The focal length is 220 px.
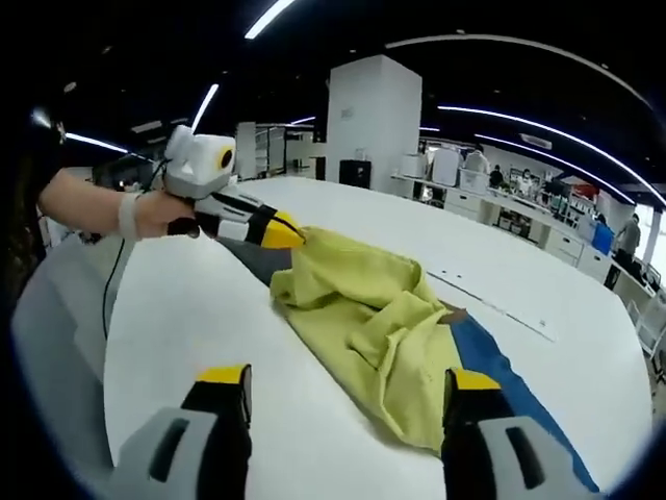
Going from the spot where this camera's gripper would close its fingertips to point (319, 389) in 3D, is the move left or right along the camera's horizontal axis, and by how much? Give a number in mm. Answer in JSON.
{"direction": "left", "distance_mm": 36}

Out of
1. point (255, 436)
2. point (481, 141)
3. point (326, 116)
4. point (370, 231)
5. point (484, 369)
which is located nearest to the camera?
point (255, 436)

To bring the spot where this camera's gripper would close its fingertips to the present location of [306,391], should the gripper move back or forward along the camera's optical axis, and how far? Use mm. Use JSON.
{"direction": "forward", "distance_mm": 55}

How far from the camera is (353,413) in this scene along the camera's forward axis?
0.166 m

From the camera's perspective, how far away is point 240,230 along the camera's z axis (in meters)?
0.208

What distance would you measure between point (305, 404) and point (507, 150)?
6568 millimetres

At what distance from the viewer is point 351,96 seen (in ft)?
7.699

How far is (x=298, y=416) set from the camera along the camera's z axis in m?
0.158

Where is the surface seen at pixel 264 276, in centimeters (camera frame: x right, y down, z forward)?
(-13.6, 1.8, 35.4)

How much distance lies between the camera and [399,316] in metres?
0.246

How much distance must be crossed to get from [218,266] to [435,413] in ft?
1.365

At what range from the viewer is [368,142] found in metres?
2.458

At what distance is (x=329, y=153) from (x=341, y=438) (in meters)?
3.309

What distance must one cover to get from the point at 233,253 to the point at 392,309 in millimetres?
347

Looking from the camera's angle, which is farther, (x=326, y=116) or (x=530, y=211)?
(x=326, y=116)

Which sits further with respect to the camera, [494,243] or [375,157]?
[375,157]

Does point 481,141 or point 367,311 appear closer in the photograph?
point 367,311

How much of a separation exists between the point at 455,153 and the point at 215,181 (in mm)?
2363

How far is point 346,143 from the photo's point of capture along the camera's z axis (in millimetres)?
2673

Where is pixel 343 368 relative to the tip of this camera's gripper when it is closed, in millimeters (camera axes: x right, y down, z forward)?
(-13, 50, 82)

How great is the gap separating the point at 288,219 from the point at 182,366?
8.59 inches

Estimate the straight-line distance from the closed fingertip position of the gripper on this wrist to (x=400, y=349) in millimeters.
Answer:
64

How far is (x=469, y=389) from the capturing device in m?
0.072

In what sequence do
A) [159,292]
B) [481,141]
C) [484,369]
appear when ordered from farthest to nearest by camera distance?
[481,141] > [159,292] > [484,369]

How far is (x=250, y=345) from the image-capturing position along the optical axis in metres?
0.224

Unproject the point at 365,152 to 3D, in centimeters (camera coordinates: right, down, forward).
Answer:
(26.1, -145.3, 253.5)

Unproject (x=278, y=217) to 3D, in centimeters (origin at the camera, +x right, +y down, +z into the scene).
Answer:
(-7.8, -5.7, 24.4)
